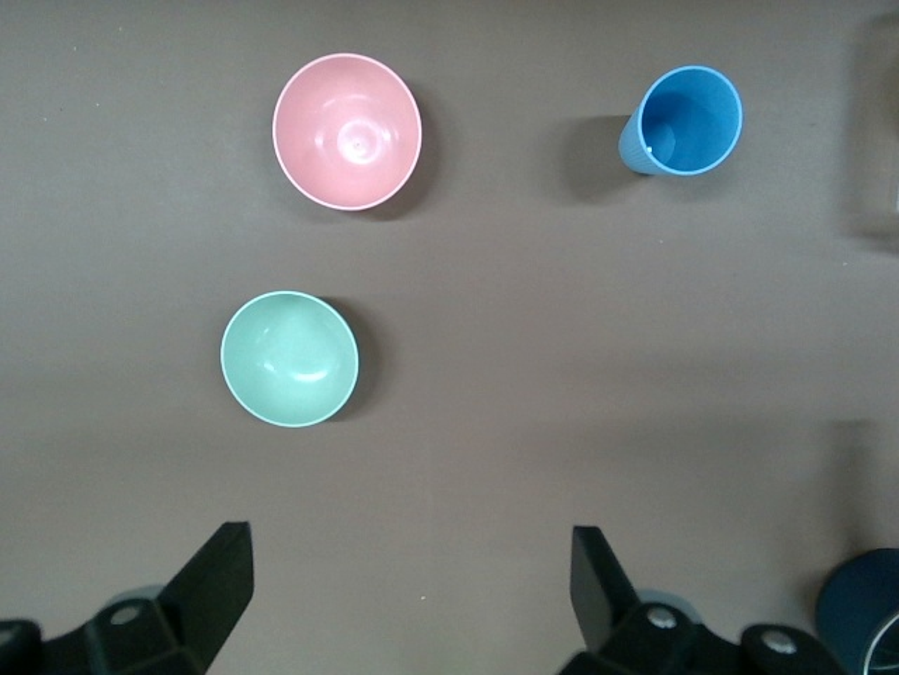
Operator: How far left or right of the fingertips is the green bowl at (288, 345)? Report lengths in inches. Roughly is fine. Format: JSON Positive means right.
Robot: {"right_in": -6}
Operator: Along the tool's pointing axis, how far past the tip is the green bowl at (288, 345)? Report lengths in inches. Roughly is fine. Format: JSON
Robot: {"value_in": 16}
